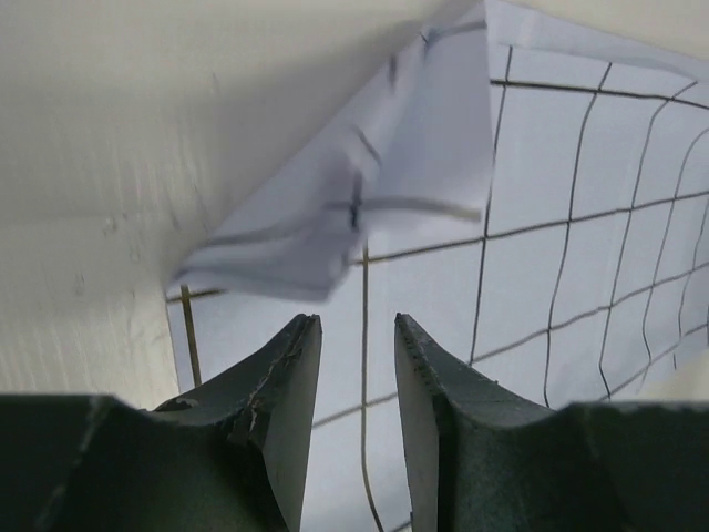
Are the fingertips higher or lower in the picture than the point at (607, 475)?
Higher.

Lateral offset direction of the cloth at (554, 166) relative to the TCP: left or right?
Right.

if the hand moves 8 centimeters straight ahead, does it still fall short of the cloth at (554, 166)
Yes.

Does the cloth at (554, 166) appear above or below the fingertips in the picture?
Above.

